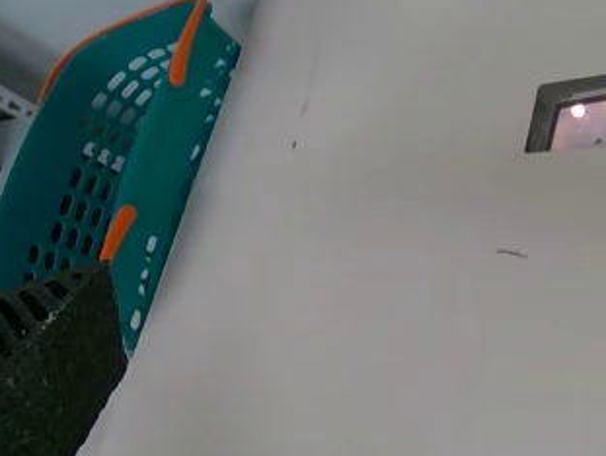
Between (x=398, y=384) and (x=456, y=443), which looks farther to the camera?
(x=398, y=384)

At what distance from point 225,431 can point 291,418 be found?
69 millimetres

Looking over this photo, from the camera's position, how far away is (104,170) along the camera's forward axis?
3.089 feet

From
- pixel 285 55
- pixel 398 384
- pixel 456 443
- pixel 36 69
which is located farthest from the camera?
pixel 36 69

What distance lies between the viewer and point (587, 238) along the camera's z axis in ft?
1.394

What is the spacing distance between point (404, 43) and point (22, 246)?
0.499 meters

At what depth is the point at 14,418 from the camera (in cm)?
9.4

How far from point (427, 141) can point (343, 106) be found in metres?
0.109

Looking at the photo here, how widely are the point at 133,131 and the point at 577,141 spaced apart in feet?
2.051

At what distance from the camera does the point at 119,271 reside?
703 mm

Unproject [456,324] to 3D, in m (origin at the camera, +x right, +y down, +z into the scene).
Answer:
(0.096, 0.060, 0.466)

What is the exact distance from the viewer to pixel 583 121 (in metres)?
0.460

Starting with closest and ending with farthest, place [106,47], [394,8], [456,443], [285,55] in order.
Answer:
[456,443]
[394,8]
[285,55]
[106,47]

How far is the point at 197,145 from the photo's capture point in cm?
76.2

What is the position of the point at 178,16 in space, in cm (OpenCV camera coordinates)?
(-12.7, -21.9, 84.6)

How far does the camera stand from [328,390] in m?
0.522

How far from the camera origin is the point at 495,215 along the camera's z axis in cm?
47.9

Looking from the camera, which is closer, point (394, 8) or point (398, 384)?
point (398, 384)

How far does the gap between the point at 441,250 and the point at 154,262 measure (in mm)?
317

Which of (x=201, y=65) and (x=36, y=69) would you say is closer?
(x=201, y=65)

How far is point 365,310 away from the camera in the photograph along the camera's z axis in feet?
1.730

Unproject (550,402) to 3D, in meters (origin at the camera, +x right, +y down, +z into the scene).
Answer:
(0.135, 0.095, 0.400)

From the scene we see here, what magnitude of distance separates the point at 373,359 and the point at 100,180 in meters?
0.533
